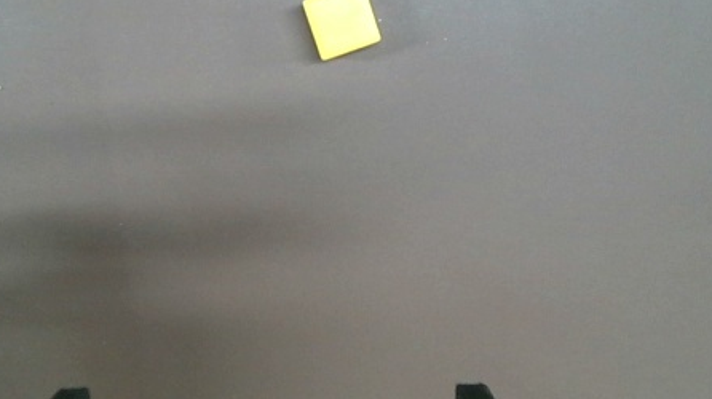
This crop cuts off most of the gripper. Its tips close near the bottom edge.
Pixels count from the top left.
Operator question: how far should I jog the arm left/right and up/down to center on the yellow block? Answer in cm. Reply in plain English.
Jog 3.4 centimetres to the right and 14.3 centimetres up.

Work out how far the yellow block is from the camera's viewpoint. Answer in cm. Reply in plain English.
Maybe 49.1 centimetres.

